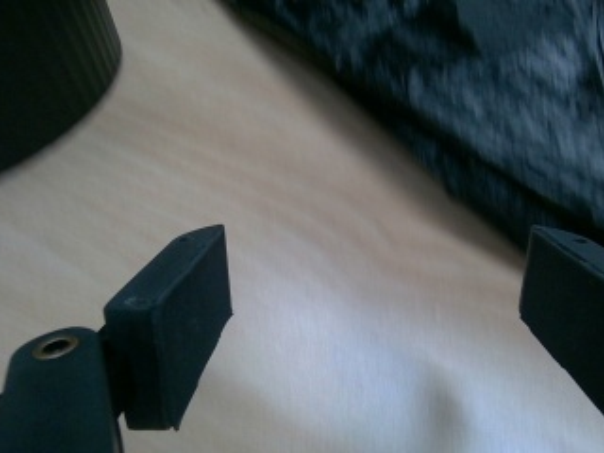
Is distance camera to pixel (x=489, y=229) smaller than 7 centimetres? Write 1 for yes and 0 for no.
0

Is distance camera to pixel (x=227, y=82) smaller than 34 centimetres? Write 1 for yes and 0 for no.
1

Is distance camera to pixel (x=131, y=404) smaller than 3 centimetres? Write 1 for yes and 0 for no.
0

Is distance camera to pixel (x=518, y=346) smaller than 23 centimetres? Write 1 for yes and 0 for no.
1

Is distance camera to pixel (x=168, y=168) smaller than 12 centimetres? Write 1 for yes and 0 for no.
0

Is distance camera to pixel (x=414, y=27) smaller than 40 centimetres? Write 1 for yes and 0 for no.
1

